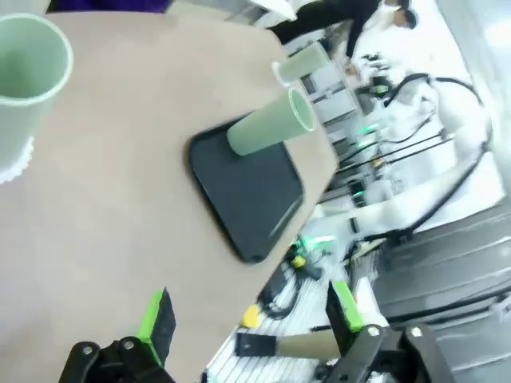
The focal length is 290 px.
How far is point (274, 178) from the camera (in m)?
0.669
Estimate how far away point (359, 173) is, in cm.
262.2
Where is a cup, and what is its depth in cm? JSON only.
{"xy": [286, 119], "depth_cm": 47.9}
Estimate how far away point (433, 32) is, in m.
2.749
